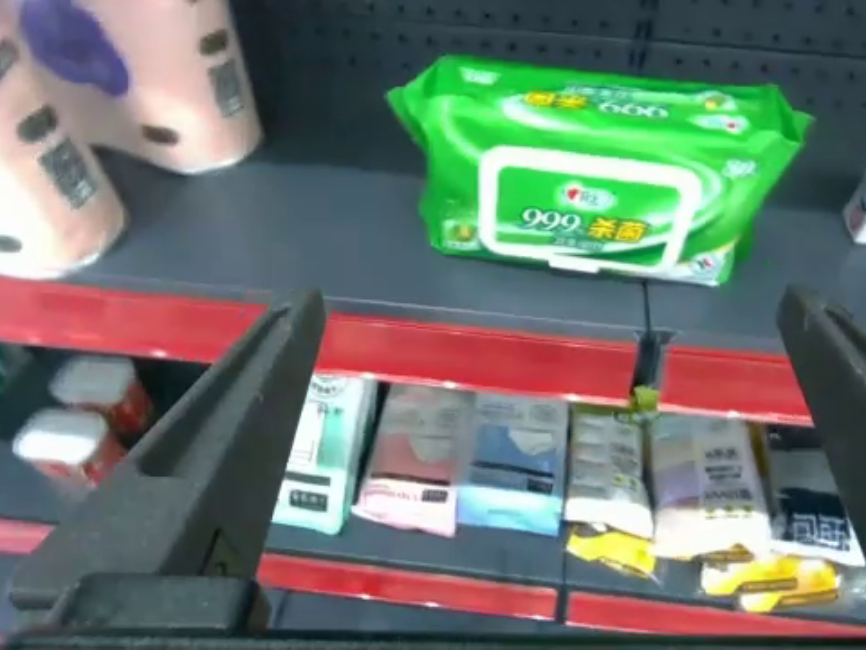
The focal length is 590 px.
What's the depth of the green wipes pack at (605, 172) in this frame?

303mm

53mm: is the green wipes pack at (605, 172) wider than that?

Yep

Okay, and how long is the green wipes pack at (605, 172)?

179mm

